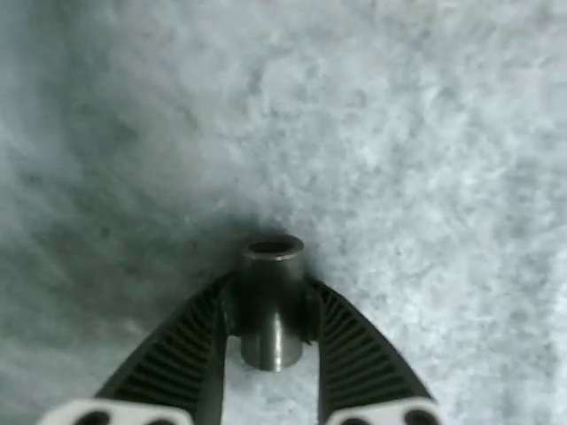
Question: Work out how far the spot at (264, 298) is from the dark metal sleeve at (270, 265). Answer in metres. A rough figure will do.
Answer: About 0.01 m

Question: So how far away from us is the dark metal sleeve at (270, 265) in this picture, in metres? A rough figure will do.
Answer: About 0.10 m

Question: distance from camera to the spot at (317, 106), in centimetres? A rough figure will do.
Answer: About 10 cm

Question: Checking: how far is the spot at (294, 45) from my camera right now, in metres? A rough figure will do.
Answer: About 0.10 m

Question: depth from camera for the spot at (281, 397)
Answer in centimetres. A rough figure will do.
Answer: About 12 cm

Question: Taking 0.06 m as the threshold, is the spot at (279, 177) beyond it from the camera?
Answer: Yes

